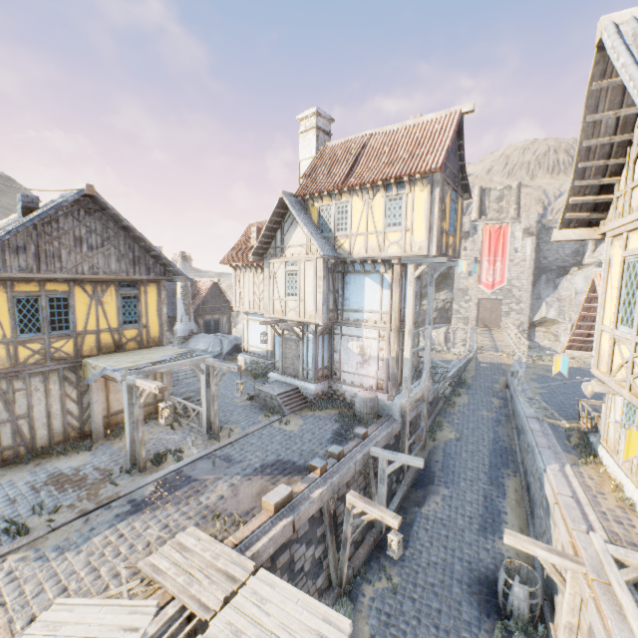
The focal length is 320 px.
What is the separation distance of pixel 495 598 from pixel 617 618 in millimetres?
4868

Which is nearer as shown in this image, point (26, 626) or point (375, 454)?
point (26, 626)

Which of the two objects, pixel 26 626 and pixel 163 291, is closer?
pixel 26 626

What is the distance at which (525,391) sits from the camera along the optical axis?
17766mm

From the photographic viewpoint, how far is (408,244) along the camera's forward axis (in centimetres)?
1254

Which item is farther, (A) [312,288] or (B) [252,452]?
(A) [312,288]

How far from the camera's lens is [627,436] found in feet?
12.8

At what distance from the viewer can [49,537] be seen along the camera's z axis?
7301mm

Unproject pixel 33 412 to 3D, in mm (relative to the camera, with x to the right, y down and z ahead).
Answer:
(-9387, 3063, 10484)

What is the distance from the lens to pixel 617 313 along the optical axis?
5.99 meters

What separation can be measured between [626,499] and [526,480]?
15.6ft

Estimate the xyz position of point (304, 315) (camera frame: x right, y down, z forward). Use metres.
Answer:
(-0.69, -0.17, 15.26)

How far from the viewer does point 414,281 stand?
13.0m

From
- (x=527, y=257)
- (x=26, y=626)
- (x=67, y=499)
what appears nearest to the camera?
(x=26, y=626)

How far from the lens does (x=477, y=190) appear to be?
46125 mm

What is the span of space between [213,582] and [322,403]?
9.37 meters

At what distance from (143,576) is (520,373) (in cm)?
1800

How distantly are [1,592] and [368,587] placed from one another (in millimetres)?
8847

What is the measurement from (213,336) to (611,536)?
77.8ft

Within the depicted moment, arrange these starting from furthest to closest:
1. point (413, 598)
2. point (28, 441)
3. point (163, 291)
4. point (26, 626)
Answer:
point (163, 291), point (28, 441), point (413, 598), point (26, 626)

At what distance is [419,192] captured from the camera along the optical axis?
12.1 meters

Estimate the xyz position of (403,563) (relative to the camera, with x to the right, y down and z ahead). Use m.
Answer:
(2.78, 8.07, 10.52)

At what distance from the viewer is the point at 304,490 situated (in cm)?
894
